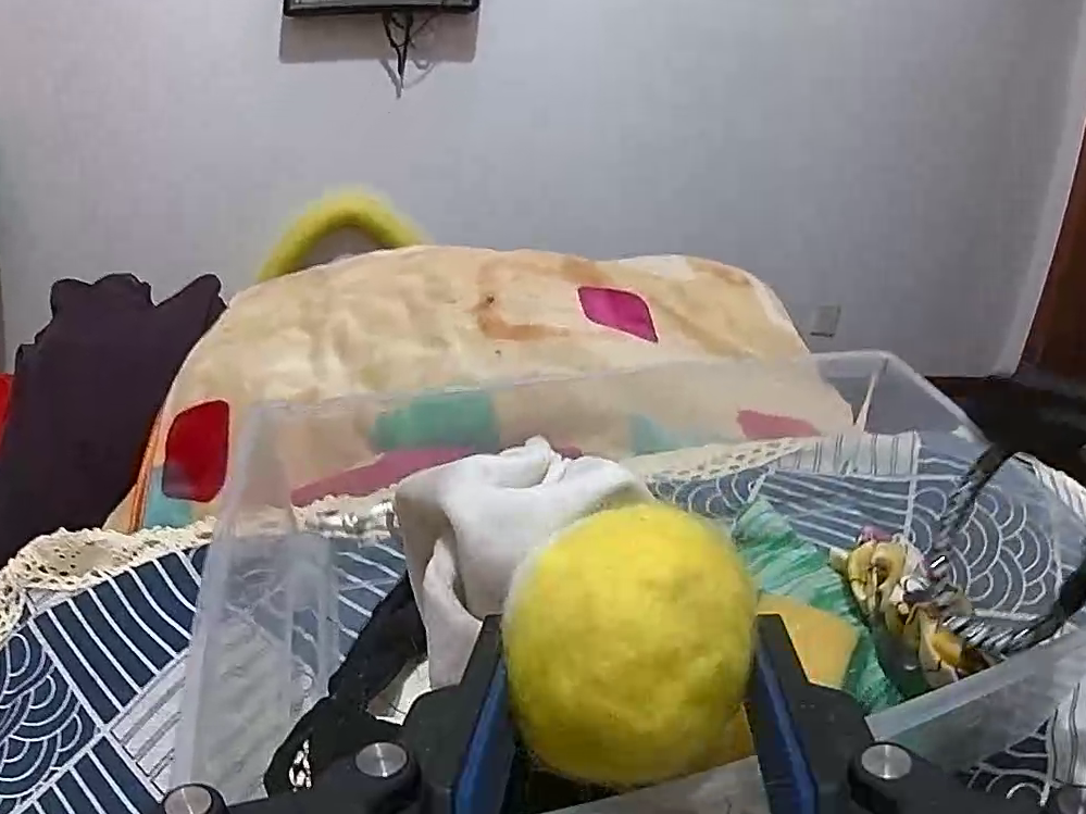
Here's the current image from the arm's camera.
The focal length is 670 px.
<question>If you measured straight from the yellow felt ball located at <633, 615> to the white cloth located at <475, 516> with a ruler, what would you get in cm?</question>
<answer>4.3 centimetres</answer>
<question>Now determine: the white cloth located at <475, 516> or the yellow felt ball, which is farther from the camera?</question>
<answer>The white cloth</answer>
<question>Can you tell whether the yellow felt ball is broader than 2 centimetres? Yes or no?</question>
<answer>Yes</answer>
